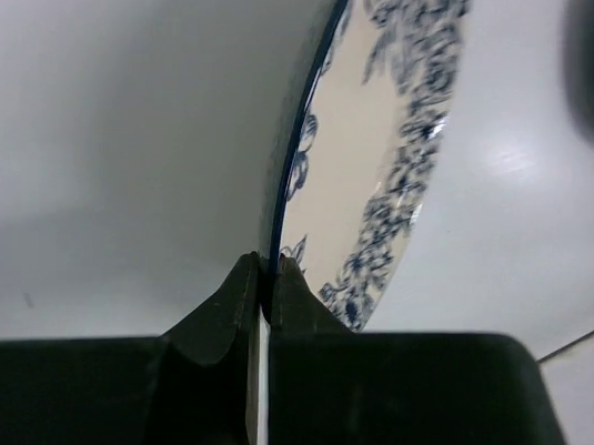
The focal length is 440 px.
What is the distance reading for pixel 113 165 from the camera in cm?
21.0

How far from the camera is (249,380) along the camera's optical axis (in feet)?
0.307

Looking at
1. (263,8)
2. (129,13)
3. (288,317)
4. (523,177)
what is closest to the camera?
(288,317)

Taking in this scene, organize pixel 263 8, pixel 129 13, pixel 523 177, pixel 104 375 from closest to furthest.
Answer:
pixel 104 375 < pixel 129 13 < pixel 263 8 < pixel 523 177

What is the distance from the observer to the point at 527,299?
0.402 m

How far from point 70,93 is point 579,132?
383mm

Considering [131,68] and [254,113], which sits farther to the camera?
[254,113]

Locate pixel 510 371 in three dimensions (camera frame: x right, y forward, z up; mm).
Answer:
(16, 33, -11)

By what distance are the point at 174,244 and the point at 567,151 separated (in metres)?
0.332

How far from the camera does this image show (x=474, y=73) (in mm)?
299

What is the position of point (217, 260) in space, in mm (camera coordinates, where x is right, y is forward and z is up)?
(-46, 249, -22)

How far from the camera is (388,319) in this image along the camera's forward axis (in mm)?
330

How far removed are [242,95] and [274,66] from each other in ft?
0.081

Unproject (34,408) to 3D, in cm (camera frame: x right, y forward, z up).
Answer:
(-1.9, 3.1, -1.3)

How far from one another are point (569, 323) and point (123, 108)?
0.461 metres

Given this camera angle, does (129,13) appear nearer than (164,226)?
Yes

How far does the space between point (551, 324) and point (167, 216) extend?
39.2cm

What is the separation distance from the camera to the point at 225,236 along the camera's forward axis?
0.812ft

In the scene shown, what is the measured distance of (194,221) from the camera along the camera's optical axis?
237 millimetres

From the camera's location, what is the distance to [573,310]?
0.441m

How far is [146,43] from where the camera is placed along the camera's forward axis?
204 mm

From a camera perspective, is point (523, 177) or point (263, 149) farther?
point (523, 177)

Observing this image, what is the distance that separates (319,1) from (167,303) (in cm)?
18.7
